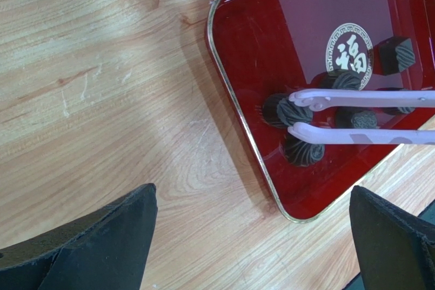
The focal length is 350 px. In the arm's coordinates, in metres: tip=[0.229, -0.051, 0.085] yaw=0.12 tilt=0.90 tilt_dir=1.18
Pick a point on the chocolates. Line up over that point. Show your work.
Chocolates: at (277, 110)
Spot straight below the gripper: (184, 168)
Error right in the picture: about 0.059 m
Error up in the picture: about 0.036 m
Picture right, in the arm's axes = (cos(yaw), sin(yaw)) = (cos(0.12), sin(0.12)) = (0.993, 0.120)
Picture up, in the arm's axes = (-sin(yaw), cos(yaw)) = (-0.120, 0.993)
Move = error right * picture right + error up * picture up = 0.059 * (0.993, 0.120) + 0.036 * (-0.120, 0.993) = (0.054, 0.043) m
New position = tip + move = (0.229, -0.051) + (0.054, 0.043) = (0.283, -0.008) m
Distance to move = sqrt(0.054^2 + 0.043^2) = 0.069 m
Lined up before moving (within 0.02 m)? 0.069 >= 0.02, so no
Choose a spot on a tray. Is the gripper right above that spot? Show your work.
Tray: at (293, 27)
Spot straight below the gripper: (184, 168)
Error right in the picture: about 0.081 m
Error up in the picture: about 0.094 m
Picture right, in the arm's axes = (cos(yaw), sin(yaw)) = (cos(0.12), sin(0.12)) = (0.993, 0.120)
Picture up, in the arm's axes = (-sin(yaw), cos(yaw)) = (-0.120, 0.993)
Move = error right * picture right + error up * picture up = 0.081 * (0.993, 0.120) + 0.094 * (-0.120, 0.993) = (0.069, 0.103) m
New position = tip + move = (0.229, -0.051) + (0.069, 0.103) = (0.298, 0.052) m
Distance to move = sqrt(0.069^2 + 0.103^2) = 0.124 m
Lined up (within 0.02 m)? 0.124 >= 0.02, so no
